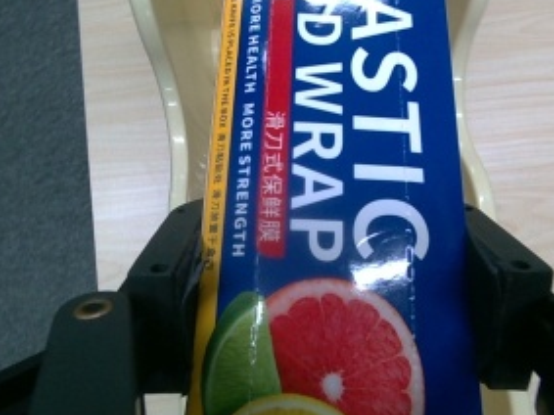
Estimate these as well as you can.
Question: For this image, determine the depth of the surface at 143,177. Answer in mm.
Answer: 372

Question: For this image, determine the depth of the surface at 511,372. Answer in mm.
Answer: 78

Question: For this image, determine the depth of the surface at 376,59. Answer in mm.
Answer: 100

